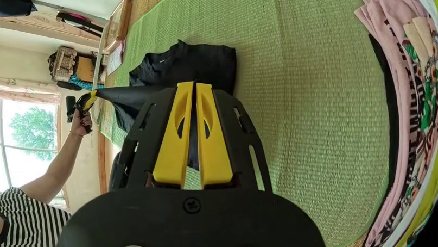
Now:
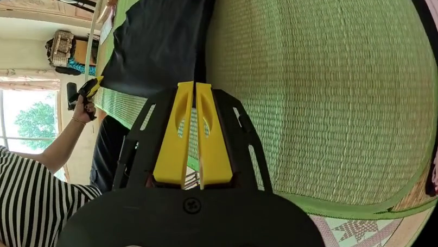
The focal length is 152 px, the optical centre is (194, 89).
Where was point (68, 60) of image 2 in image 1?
[70, 77]
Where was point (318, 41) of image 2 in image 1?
[302, 156]
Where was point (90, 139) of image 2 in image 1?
[88, 153]
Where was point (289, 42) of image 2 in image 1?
[283, 154]
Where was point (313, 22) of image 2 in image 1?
[303, 143]
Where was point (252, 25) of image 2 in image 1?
[260, 132]
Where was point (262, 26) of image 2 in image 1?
[267, 136]
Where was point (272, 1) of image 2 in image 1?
[278, 119]
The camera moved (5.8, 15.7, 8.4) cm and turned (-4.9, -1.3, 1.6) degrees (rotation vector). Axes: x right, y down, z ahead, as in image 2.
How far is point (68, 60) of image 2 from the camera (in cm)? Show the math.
Same point in image 1: (70, 77)
Lens distortion: too large to triangulate
Depth ≈ 199.6 cm
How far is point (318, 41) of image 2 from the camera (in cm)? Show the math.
Same point in image 1: (302, 156)
Lens distortion: too large to triangulate
Depth ≈ 14.3 cm
